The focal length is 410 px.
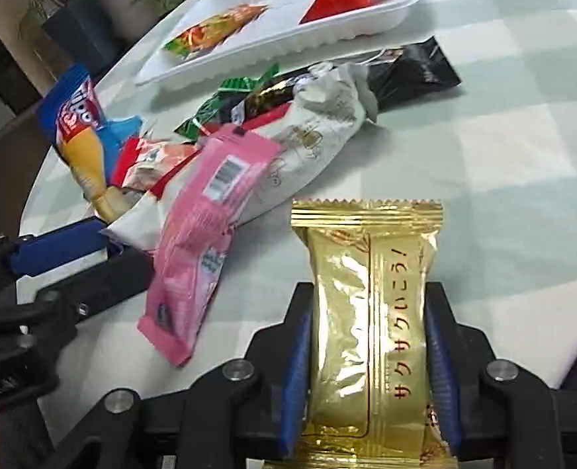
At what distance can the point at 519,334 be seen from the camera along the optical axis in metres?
0.124

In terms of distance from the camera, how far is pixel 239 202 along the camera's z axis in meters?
0.185

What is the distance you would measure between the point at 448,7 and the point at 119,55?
8.616 feet

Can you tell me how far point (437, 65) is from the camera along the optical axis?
0.691 feet

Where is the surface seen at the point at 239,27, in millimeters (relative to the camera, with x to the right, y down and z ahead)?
(-62, -224, 404)

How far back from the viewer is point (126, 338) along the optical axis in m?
0.211

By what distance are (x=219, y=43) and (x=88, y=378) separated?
0.343 meters

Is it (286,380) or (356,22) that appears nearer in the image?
(286,380)

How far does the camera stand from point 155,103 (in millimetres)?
379

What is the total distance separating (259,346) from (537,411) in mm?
61

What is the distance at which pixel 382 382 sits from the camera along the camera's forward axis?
98mm

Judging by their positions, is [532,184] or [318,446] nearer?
[318,446]

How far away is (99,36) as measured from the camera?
2.176 metres

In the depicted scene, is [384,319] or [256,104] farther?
[256,104]

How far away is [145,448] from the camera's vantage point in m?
0.071

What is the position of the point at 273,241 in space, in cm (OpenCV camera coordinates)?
(-0.7, 0.3, 20.3)

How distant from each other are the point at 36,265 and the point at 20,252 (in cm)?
1.1
